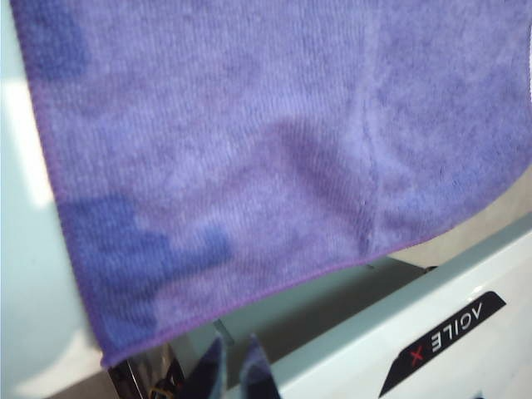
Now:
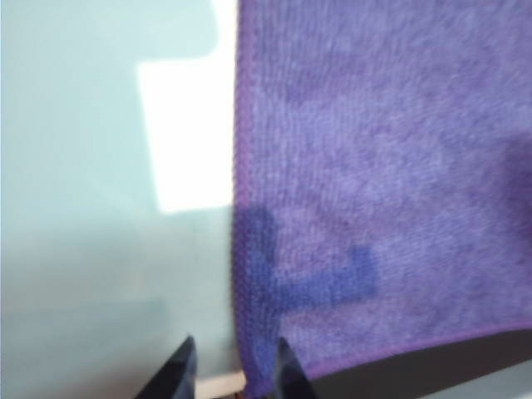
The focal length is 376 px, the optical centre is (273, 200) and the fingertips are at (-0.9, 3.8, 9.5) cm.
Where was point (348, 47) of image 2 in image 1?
[125, 68]
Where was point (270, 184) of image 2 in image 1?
[82, 185]
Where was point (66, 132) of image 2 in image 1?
out of view
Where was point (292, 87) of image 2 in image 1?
[83, 105]
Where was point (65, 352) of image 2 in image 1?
out of view
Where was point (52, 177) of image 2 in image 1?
out of view
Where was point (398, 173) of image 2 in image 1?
[197, 161]
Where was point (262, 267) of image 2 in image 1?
[96, 257]
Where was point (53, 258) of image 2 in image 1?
out of view
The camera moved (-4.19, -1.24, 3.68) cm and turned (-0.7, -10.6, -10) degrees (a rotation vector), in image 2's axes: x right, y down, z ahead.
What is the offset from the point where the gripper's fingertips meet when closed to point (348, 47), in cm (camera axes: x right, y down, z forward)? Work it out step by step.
Same point in image 1: (125, 68)
Lens distortion: small
With the camera's turn undone = (125, 68) rotated by (0.7, 10.6, 10) degrees = (224, 52)
Parallax in x = 224 - 348 = -124 px
Pixels from centre = 224 - 273 = -49 px
Depth = (focal length * move right - pixels from centre * move ahead) / parallax = (376 * (-4.19) - (-49) * 3.68) / (-124) = (-1575.44 - (-180.32)) / (-124) = -1395.12 / (-124) = 11.3 cm
Right of the camera = (x - centre x) * depth / focal length = (348 - 273) * 11.3 / 376 = 2.3 cm
Down from the camera = (y - centre y) * depth / focal length = (47 - 200) * 11.3 / 376 = -4.6 cm
From the fingertips = (right, down, depth) - fingertips = (2.3, -4.6, 11.3) - (-0.9, 3.8, 9.5) = (3.2, -8.4, 1.8) cm
Would the fingertips close on that exact spot? no
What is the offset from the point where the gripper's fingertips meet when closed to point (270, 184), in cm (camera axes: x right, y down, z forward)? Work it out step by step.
Same point in image 1: (82, 185)
Lens distortion: small
With the camera's turn undone = (82, 185) rotated by (0.7, 10.6, 10) degrees = (168, 157)
Parallax in x = 168 - 270 = -102 px
Pixels from centre = 168 - 273 = -105 px
Depth = (focal length * move right - pixels from centre * move ahead) / parallax = (376 * (-4.19) - (-105) * 3.68) / (-102) = (-1575.44 - (-386.4)) / (-102) = -1189.04 / (-102) = 11.7 cm
Right of the camera = (x - centre x) * depth / focal length = (270 - 273) * 11.7 / 376 = -0.1 cm
Down from the camera = (y - centre y) * depth / focal length = (184 - 200) * 11.7 / 376 = -0.5 cm
From the fingertips = (right, down, depth) - fingertips = (-0.1, -0.5, 11.7) - (-0.9, 3.8, 9.5) = (0.8, -4.3, 2.2) cm
Would the fingertips close on that exact spot? no
